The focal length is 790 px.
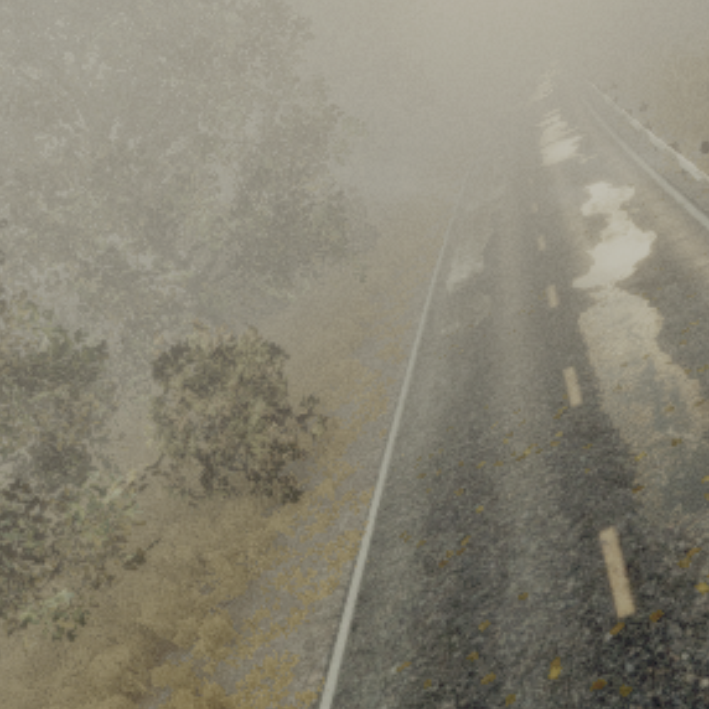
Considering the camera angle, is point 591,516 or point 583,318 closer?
point 591,516

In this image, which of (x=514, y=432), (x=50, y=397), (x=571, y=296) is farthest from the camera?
(x=571, y=296)

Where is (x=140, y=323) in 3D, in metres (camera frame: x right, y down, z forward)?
(-5.38, -0.62, 22.99)

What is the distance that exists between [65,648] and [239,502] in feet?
12.6

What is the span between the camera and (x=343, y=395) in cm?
1986

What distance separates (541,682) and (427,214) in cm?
3362

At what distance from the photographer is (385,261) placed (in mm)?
30810

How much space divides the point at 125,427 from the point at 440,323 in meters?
14.2

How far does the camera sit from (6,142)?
90.8 ft

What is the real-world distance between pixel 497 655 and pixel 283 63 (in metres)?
21.8

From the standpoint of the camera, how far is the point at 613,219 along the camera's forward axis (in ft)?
66.6

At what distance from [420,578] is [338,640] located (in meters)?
1.27

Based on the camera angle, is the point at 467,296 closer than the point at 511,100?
Yes

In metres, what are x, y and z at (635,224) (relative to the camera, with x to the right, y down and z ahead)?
(6.86, -3.14, 18.92)

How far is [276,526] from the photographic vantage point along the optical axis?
13.7 metres

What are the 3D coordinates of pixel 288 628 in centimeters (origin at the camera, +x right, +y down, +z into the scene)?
(-88, 386, 1109)

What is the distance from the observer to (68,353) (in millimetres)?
14190

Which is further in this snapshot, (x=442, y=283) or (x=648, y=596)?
(x=442, y=283)

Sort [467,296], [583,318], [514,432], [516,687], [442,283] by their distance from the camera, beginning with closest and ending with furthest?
[516,687], [514,432], [583,318], [467,296], [442,283]

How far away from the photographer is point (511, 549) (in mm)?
9221

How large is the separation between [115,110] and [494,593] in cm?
2145

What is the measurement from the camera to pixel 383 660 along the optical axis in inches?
346
